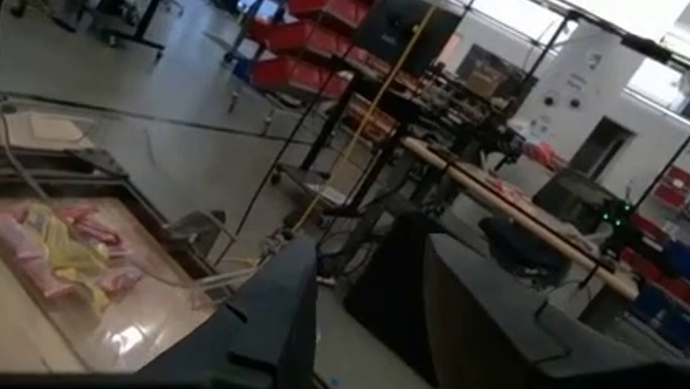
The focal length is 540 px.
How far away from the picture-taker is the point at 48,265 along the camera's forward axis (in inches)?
17.61

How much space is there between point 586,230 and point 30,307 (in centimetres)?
322.9

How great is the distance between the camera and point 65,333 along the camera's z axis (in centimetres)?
41.6

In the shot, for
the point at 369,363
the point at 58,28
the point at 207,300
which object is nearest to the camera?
the point at 207,300

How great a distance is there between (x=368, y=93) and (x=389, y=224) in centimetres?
95.4

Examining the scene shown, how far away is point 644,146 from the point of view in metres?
4.100

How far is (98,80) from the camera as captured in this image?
326.8cm

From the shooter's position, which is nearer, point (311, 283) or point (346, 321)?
point (311, 283)

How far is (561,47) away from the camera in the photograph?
4.130 metres

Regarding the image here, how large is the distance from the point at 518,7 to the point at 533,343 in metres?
4.968

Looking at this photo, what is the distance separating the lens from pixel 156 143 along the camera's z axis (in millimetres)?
2988

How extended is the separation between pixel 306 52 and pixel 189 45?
1537 millimetres

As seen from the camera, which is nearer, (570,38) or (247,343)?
(247,343)

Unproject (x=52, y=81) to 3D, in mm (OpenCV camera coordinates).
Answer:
(-1638, -626, 2843)

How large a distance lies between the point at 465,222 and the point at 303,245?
344.0cm

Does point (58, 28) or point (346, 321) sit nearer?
point (346, 321)

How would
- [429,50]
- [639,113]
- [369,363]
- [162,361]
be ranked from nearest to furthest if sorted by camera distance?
[162,361] → [369,363] → [429,50] → [639,113]

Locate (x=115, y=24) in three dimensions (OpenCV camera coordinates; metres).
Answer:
(-1.918, -1.418, 4.255)

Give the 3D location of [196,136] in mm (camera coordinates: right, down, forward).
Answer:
(-986, -382, 3466)

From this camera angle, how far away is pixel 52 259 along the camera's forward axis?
45.4 cm

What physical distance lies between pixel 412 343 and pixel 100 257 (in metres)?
2.334

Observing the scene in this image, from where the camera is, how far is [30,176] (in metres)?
0.535

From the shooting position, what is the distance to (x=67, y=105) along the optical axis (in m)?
2.710
